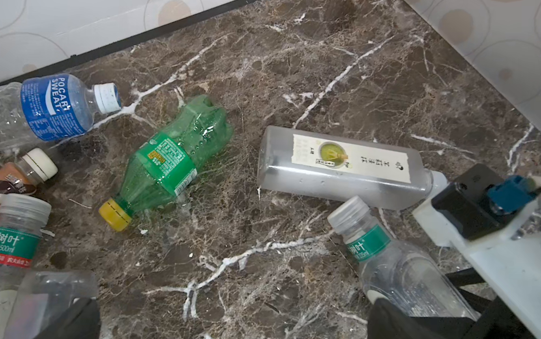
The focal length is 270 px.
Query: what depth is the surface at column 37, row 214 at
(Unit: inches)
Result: Close to 9.1 in.
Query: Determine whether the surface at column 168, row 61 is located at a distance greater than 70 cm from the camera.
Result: no
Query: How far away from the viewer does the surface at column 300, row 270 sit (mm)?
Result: I'd estimate 303 mm.
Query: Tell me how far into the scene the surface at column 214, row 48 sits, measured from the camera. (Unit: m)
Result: The surface at column 214, row 48 sits about 0.390 m away.
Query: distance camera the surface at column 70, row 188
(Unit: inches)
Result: Roughly 11.0 in.
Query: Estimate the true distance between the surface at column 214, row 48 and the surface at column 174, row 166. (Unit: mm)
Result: It's about 213 mm.
